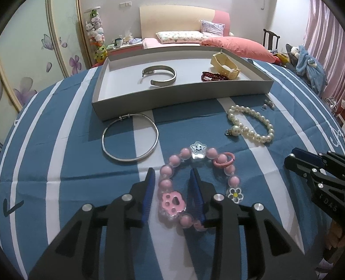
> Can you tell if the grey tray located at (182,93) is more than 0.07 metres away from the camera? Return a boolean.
True
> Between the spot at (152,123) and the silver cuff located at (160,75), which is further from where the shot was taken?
The silver cuff located at (160,75)
